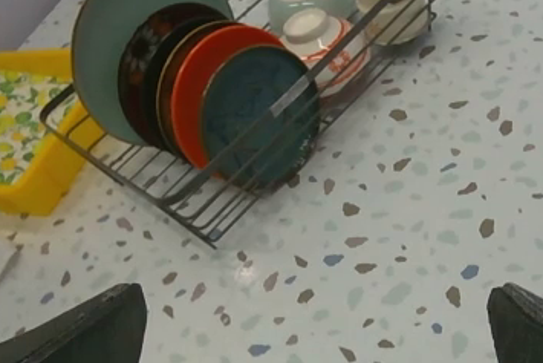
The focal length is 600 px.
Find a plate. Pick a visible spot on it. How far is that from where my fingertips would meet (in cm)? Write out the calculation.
Where the fingertips would meet: pixel (313, 288), depth ≈ 14.9 cm
Plate: pixel (257, 75), depth ≈ 56.4 cm
Ahead = object depth - fingertip depth = 56.4 - 14.9 = 41.5 cm
Right of the fingertips ≈ -5.7 cm
Down from the fingertips ≈ -14.9 cm
Distance = √(ahead² + right² + down²) = √(41.5² + (-5.7)² + (-14.9)²) = 44.5 cm
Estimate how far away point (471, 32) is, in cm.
67.8
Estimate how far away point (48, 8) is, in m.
1.09
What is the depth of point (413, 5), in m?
0.64
